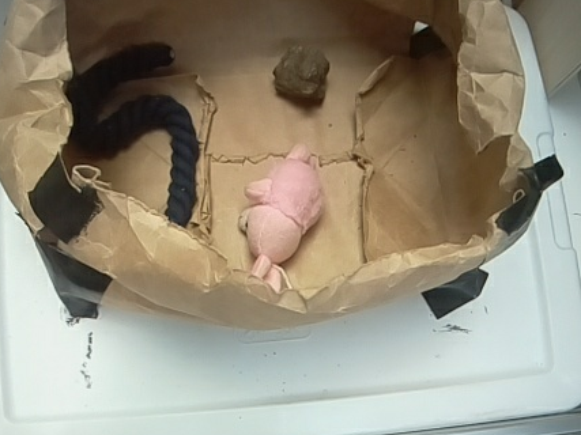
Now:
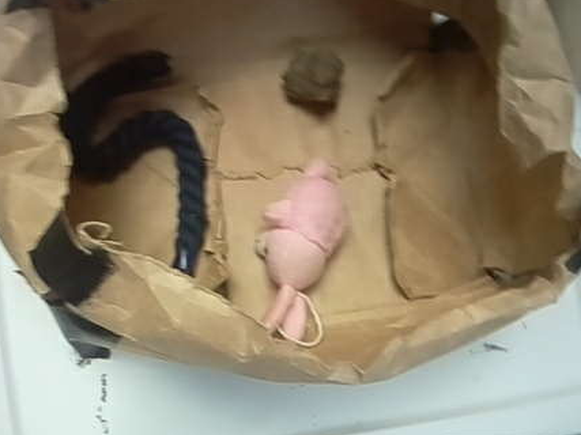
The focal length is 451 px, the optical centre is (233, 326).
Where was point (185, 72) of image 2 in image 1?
[186, 64]
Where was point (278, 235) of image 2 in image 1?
[258, 210]
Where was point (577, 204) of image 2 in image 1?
[514, 176]
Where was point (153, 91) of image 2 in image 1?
[155, 79]
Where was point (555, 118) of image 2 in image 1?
[504, 107]
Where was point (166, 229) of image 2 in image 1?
[158, 202]
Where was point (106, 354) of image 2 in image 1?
[94, 312]
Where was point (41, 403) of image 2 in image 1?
[31, 356]
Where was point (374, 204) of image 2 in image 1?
[351, 192]
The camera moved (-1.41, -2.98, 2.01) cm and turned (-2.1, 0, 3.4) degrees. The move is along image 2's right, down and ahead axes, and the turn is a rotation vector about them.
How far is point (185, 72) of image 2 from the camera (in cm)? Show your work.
Same point in image 1: (186, 64)
Lens distortion: too large to triangulate
Depth ≈ 27.2 cm
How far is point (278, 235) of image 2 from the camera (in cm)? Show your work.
Same point in image 1: (258, 210)
Lens distortion: small
Corrected for the turn = (258, 210) rotated by (2.1, 0, -3.4) degrees = (251, 191)
Disparity in y = 191 - 235 = -44 px
Pixels from centre = 191 - 326 = -135 px
Depth = (focal length * move down - pixels from centre * move ahead) / disparity = (451 * (-2.98) - (-135) * 2.01) / (-44) = (-1343.98 - (-271.35)) / (-44) = -1072.63 / (-44) = 24.4 cm
